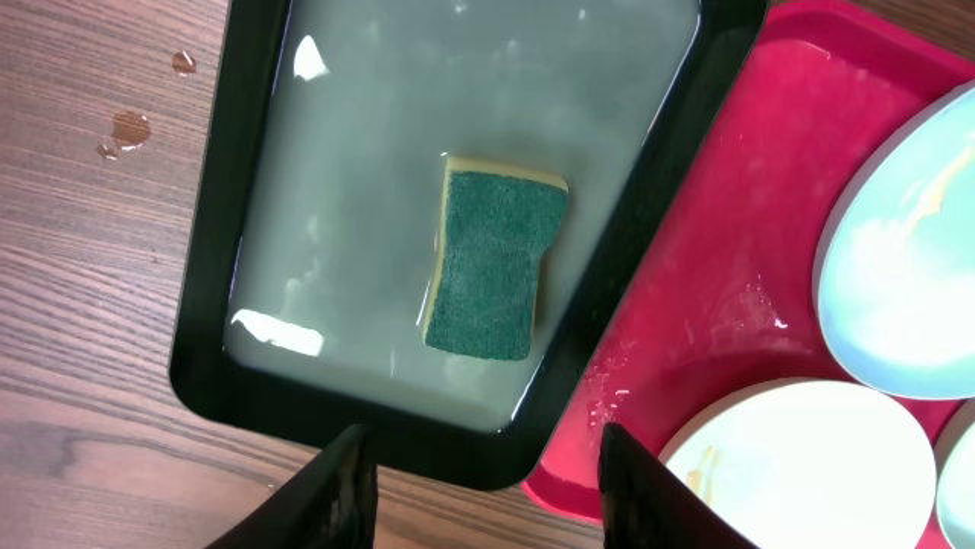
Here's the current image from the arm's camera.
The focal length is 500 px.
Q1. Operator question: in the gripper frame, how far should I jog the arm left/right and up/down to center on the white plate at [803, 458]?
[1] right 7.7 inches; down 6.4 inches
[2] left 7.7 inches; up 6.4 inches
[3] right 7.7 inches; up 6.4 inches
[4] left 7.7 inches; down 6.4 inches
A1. 1

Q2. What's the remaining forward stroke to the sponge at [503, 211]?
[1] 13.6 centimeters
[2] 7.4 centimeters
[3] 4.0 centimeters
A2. 1

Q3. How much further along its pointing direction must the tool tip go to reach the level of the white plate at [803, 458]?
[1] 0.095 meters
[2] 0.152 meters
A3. 2

